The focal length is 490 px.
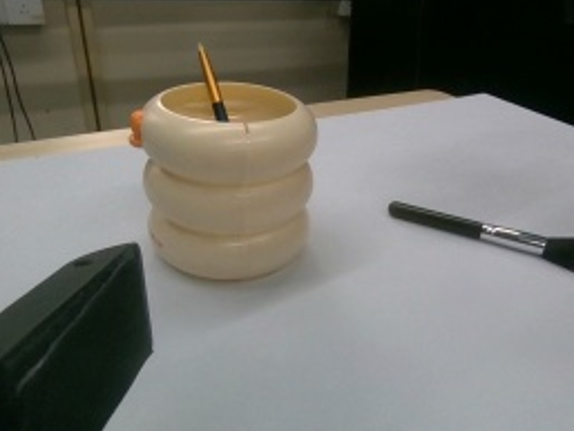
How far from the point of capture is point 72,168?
424mm

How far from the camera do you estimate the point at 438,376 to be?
0.239 metres

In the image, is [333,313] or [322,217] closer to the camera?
[333,313]

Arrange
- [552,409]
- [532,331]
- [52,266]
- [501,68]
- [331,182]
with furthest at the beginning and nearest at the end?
[501,68] → [331,182] → [52,266] → [532,331] → [552,409]

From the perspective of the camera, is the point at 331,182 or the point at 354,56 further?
the point at 354,56

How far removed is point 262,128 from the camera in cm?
25.7

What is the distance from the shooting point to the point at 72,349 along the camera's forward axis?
6.8cm

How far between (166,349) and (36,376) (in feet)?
0.655

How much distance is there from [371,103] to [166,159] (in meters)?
0.501

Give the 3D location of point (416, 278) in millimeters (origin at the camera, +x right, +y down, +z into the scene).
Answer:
(86, 41, 311)

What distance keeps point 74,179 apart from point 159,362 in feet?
0.720

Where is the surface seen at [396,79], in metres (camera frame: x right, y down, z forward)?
(0.359, -0.443, 1.559)

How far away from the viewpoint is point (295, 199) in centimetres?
28.9

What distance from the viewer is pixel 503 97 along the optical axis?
1.255 m

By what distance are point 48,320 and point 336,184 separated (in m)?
0.369

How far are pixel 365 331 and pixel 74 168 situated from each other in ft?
0.953

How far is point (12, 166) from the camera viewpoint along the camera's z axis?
1.377 ft

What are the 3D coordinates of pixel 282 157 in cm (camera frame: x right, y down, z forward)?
(-0.2, -3.1, 26.5)

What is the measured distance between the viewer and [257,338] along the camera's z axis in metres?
0.260

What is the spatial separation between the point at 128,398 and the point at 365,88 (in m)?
1.437

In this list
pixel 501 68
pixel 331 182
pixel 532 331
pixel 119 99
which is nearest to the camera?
pixel 532 331

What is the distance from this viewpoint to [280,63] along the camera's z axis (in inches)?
71.72

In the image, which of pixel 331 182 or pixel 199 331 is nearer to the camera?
pixel 199 331
